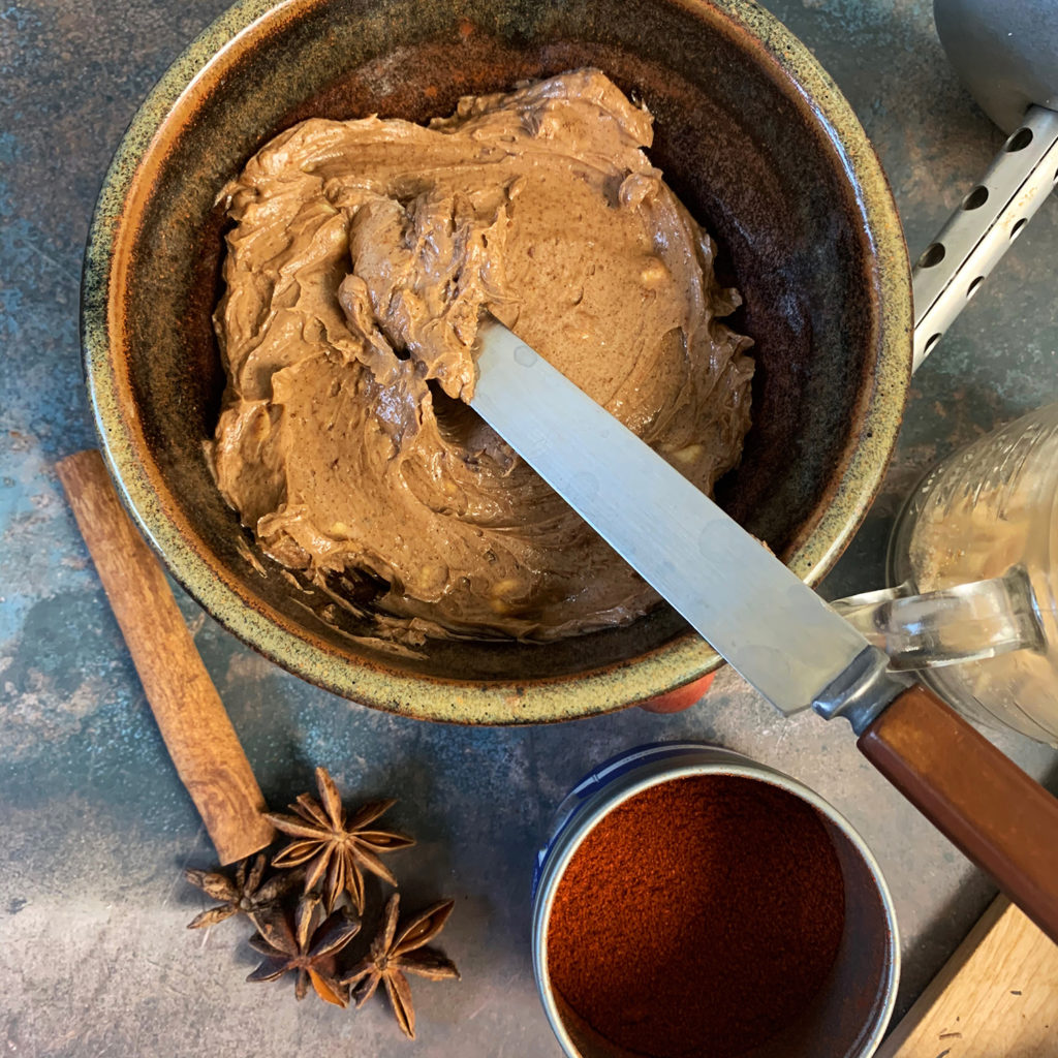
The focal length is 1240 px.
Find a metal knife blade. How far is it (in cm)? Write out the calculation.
Location: (674, 534)
Opposite edges: (480, 356), (887, 703)
Size in the image = sqrt((887 - 480)**2 + (703 - 356)**2) = 535 px
Actual size ~ 9.0 cm
Depth = focal length * actual size / size in the image = 1240 * 9.0 / 535 = 20.9 cm
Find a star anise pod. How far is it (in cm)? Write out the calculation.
Location: (337, 842)
Opposite edges: (290, 806), (395, 884)
Size in the image = sqrt((395 - 290)**2 + (884 - 806)**2) = 131 px
Actual size ~ 3.0 cm
Depth = focal length * actual size / size in the image = 1240 * 3.0 / 131 = 28.4 cm
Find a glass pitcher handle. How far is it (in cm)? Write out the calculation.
Location: (946, 621)
Opposite edges: (845, 619), (1036, 617)
Size in the image = sqrt((1036 - 845)**2 + (619 - 617)**2) = 191 px
Actual size ~ 3.4 cm
Depth = focal length * actual size / size in the image = 1240 * 3.4 / 191 = 22.1 cm
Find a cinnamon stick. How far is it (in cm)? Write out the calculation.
Location: (167, 665)
Opposite edges: (75, 456), (250, 852)
Size in the image = sqrt((250 - 75)**2 + (852 - 456)**2) = 433 px
Actual size ~ 9.6 cm
Depth = focal length * actual size / size in the image = 1240 * 9.6 / 433 = 27.5 cm
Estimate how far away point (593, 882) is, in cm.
26.8
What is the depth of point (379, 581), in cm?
24.9
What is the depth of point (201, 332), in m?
0.24
